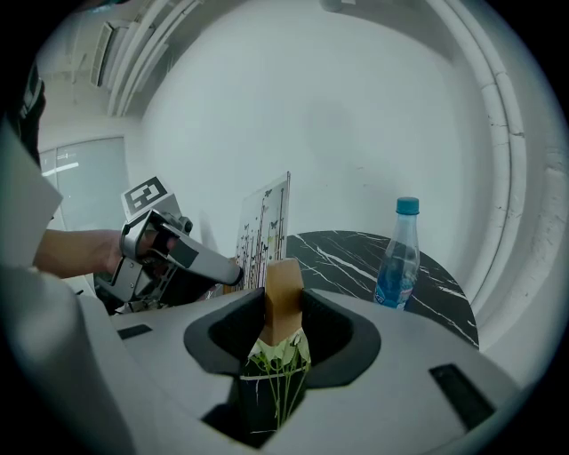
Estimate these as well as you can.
- hey which is further back, the bottle near [396, 259] or the spot at pixel [331, 170]
- the spot at pixel [331, 170]
- Determine whether the spot at pixel [364, 161] is positioned farther from the camera than the spot at pixel [214, 117].
- nope
- For my depth test, please say which of the spot at pixel [390, 188] and the spot at pixel [290, 330] is the farther object.
- the spot at pixel [390, 188]
- What depth does the camera see the spot at pixel [284, 171] at? A rough figure will do.
- 66 centimeters
- Looking at this photo, what's the depth of the spot at pixel [291, 101]? A rough figure will do.
- 51 centimeters
